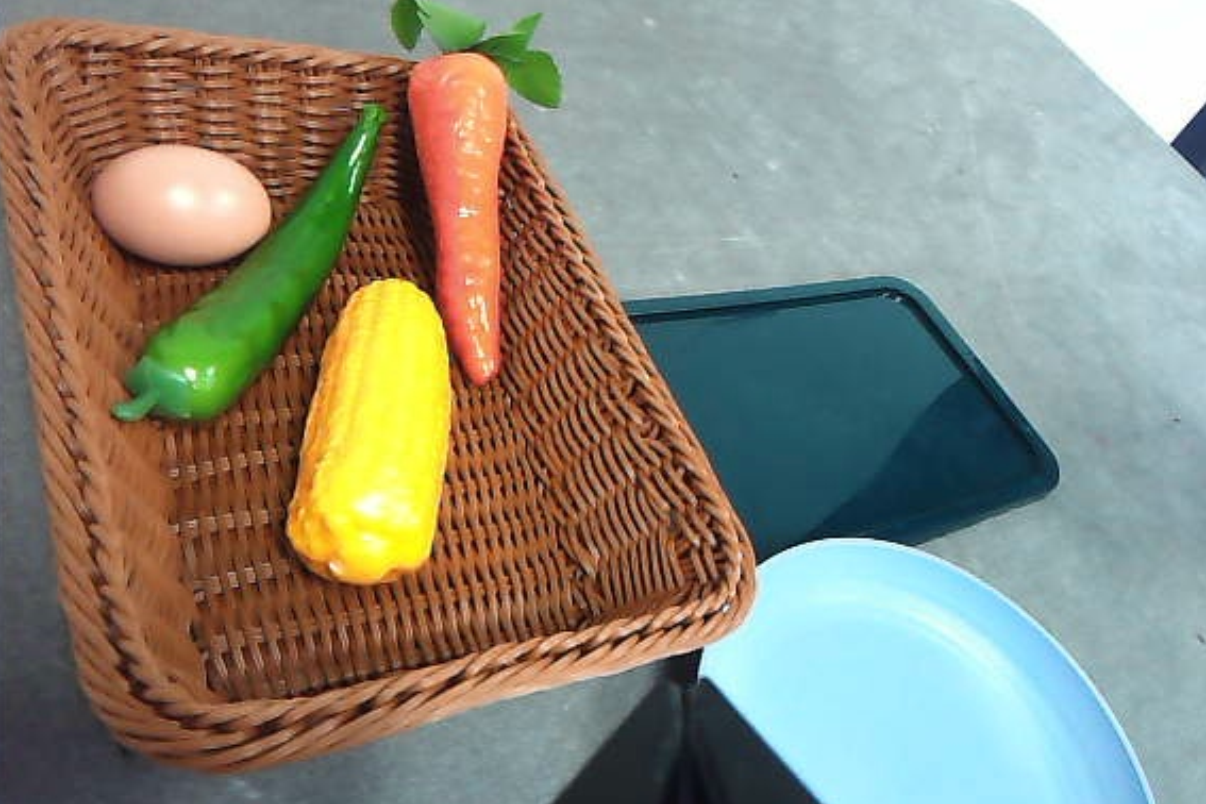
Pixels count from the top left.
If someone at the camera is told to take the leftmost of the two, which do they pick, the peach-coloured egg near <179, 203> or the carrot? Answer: the peach-coloured egg
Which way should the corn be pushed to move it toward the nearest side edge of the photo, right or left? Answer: left
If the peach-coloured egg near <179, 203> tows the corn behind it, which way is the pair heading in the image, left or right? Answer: left
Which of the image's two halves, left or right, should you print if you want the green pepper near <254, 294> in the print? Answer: left
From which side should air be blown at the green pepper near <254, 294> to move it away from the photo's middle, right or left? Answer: right
